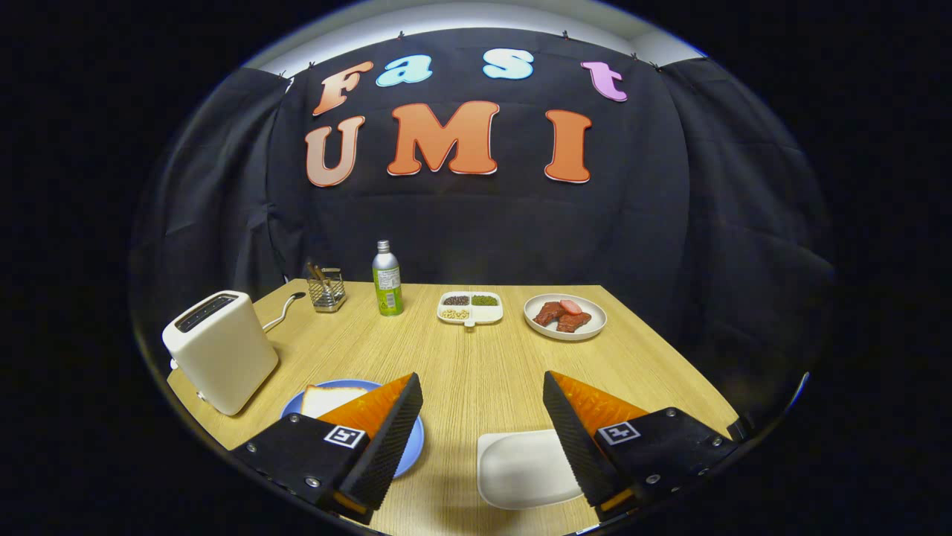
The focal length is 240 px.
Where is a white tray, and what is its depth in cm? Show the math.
Pixel: (484, 313)
Opposite edges: (436, 308), (503, 308)
Size in pixels = 503 − 436 = 67 px
Physical size ≈ 16.4 cm
Distance = focal length × physical size / size in pixels = 240 × 16.4 / 67 = 58.7 cm
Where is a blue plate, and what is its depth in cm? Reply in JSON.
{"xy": [414, 444], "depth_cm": 21.4}
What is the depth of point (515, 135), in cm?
64.9
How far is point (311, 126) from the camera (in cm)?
63.9
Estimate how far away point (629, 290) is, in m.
0.803
